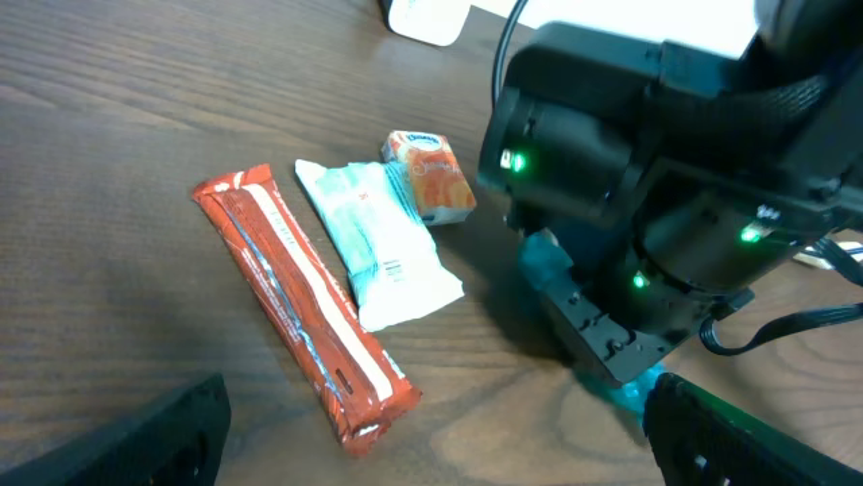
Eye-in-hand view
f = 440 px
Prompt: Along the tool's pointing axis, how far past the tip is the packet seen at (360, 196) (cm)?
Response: 18.5cm more.

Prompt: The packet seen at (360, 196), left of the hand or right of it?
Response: I'd say left.

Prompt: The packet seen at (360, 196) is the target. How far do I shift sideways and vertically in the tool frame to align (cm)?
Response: Shift 4.5cm left and 2.1cm down.

